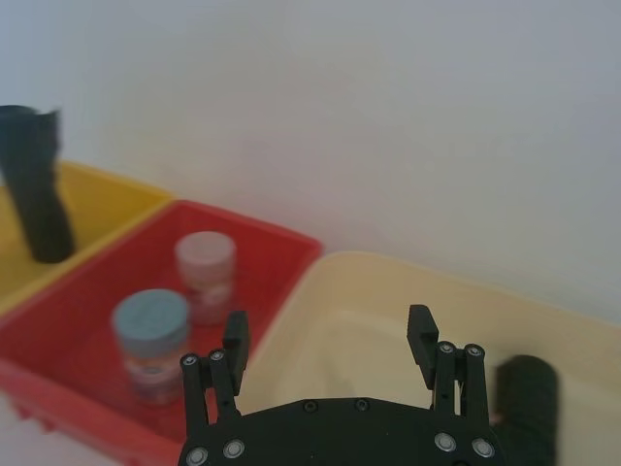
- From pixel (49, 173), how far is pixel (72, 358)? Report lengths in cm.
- 19.0 centimetres.
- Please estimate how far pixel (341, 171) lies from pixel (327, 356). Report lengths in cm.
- 19.0 centimetres.
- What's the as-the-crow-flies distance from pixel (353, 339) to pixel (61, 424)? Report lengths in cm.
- 24.4 centimetres.
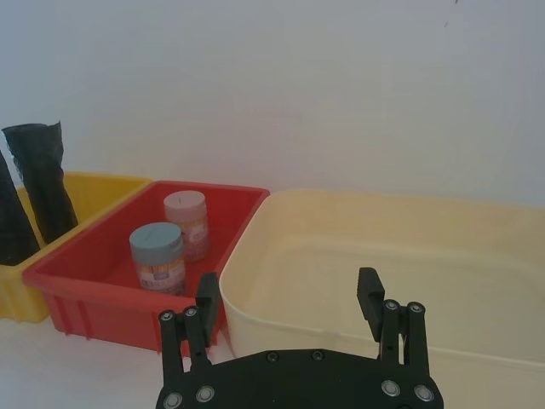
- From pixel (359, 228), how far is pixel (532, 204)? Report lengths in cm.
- 23.6 centimetres.
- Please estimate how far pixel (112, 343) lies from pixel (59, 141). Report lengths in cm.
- 27.1 centimetres.
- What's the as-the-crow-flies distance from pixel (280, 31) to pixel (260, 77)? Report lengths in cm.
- 6.5 centimetres.
